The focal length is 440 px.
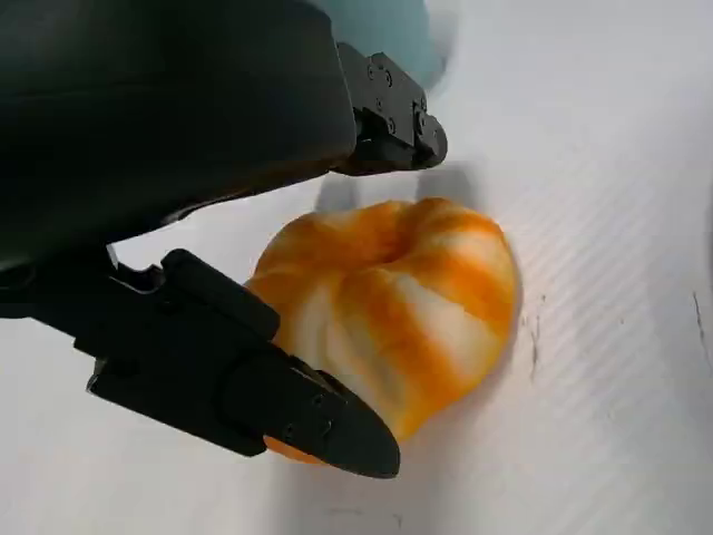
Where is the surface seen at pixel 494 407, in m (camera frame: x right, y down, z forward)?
(0.042, 0.044, 0.139)

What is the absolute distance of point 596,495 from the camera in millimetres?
116

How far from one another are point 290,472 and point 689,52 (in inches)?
8.60

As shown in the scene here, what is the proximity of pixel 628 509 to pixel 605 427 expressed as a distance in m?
0.020

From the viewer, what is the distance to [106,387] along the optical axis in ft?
0.248

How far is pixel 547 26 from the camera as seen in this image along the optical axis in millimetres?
207

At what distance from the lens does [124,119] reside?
0.056 metres

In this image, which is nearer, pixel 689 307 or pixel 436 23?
pixel 689 307

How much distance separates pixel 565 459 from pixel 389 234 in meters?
0.089

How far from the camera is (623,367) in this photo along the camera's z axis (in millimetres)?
126

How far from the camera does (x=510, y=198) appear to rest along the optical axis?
17.2 cm

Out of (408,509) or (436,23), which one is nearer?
(408,509)

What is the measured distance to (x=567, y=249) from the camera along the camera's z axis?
0.495 feet

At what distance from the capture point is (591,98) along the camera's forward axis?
175 millimetres

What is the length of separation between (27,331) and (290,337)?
0.315 metres

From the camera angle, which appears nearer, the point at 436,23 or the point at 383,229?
the point at 383,229

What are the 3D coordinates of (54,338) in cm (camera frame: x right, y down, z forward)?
(-21.7, 4.9, 30.5)

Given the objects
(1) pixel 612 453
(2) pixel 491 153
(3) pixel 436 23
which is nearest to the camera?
(1) pixel 612 453

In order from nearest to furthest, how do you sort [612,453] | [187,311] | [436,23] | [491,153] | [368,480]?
[187,311] → [612,453] → [368,480] → [491,153] → [436,23]

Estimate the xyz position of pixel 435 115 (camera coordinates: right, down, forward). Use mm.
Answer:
(35, -76, 215)

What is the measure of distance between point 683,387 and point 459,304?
0.063 meters

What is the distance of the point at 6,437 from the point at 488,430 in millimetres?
309

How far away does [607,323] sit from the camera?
0.438 ft
